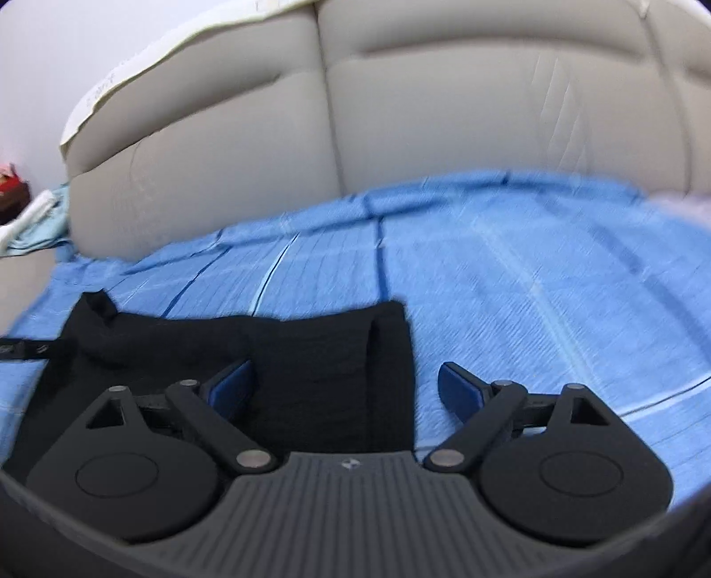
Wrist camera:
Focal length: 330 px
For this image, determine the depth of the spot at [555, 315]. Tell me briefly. Depth: 17.6 centimetres.
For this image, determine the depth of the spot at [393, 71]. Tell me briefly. Close to 39.5 centimetres.
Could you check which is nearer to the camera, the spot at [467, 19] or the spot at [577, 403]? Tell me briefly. Closer: the spot at [577, 403]
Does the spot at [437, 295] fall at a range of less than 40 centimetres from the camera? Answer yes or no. Yes.
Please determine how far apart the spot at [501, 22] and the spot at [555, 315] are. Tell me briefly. roughly 44.4 centimetres
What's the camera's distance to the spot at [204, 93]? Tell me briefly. About 45.0 centimetres from the camera.
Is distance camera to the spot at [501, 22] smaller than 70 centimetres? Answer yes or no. Yes.
